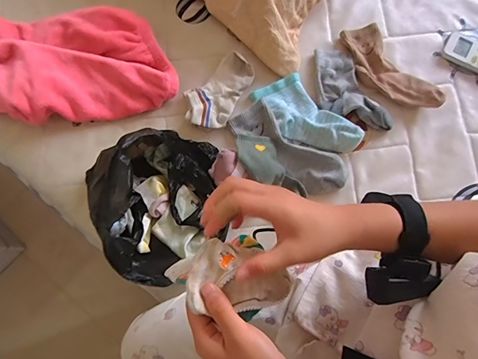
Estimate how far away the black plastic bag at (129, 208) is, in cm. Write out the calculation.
Edges: (151, 128), (151, 287)
Real span ≈ 23.1 cm
Span in the image = 287 − 128 = 159 px
Focal length ≈ 350 px
Depth = focal length × real span / span in the image = 350 × 23.1 / 159 = 50.8 cm
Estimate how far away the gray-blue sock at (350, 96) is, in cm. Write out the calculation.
Edges: (320, 49), (374, 129)
Real span ≈ 16.7 cm
Span in the image = √((374 − 320)² + (129 − 49)²) = 97 px
Depth = focal length × real span / span in the image = 350 × 16.7 / 97 = 60.3 cm
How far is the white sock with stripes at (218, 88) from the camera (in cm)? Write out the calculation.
Edges: (189, 122), (252, 66)
Real span ≈ 14.6 cm
Span in the image = √((252 − 189)² + (122 − 66)²) = 84 px
Depth = focal length × real span / span in the image = 350 × 14.6 / 84 = 60.8 cm
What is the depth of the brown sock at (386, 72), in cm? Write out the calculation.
Edges: (344, 30), (421, 107)
Real span ≈ 19.3 cm
Span in the image = √((421 − 344)² + (107 − 30)²) = 109 px
Depth = focal length × real span / span in the image = 350 × 19.3 / 109 = 62.0 cm
